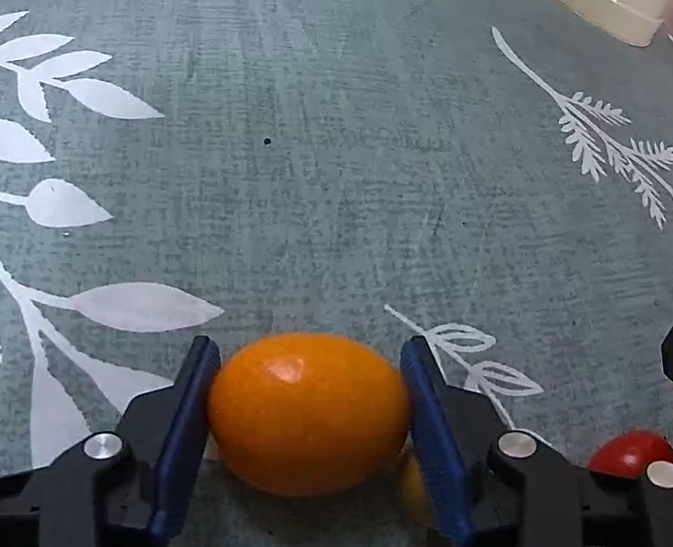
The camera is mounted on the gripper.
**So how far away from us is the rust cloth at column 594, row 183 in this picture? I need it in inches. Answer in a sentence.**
I can't see the rust cloth here.

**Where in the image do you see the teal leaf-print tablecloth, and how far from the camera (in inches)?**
column 270, row 81, 7.5 in

